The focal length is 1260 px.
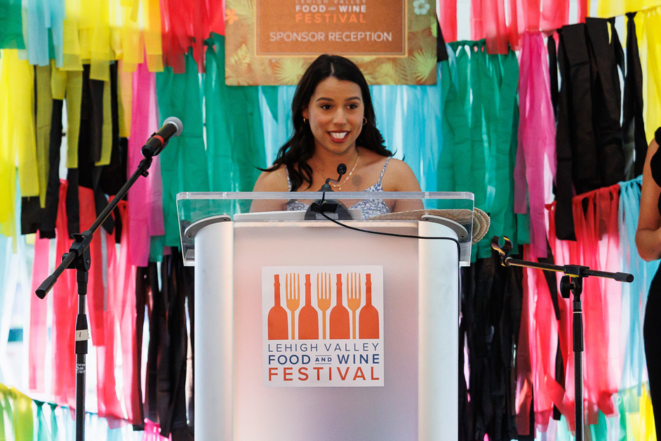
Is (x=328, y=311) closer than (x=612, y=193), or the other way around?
(x=328, y=311)

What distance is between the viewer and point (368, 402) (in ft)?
7.76

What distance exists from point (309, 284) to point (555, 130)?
3422 millimetres

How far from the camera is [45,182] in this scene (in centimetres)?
555

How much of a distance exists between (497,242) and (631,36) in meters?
1.97

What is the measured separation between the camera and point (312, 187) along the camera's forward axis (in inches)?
214

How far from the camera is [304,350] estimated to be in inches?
94.0

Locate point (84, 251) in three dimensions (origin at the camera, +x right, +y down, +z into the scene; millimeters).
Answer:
(-574, 73, 2940)

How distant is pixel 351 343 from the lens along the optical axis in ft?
7.83

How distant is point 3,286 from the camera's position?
5483 mm

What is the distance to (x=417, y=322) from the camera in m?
2.38

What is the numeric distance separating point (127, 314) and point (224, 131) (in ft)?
3.02

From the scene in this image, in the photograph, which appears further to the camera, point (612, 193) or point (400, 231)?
point (612, 193)

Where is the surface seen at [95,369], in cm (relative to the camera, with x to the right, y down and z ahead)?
(-103, 65, 555)

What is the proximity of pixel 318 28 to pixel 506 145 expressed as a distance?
1020 mm

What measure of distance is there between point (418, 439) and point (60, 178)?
3.65m

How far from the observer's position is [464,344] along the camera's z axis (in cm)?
554

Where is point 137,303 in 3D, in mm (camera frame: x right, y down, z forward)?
(-851, 364, 5564)

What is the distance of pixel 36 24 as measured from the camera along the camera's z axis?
18.0 ft

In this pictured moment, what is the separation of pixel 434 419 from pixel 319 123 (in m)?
3.25

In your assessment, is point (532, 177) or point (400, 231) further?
point (532, 177)
